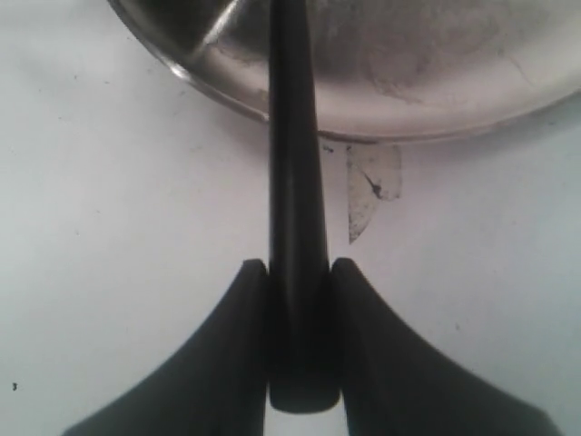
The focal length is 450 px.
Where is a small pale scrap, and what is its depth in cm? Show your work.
Location: (374, 165)
Edges: (349, 194), (400, 192)
Size in pixels = √((400 − 349)² + (194 − 192)²) = 51 px
Real size ≈ 1.9 cm
Depth = focal length × real size ÷ size in pixels = 450 × 1.9 ÷ 51 = 16.8 cm
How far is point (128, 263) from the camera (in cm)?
18.0
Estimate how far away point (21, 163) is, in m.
0.19
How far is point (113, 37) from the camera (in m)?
0.18
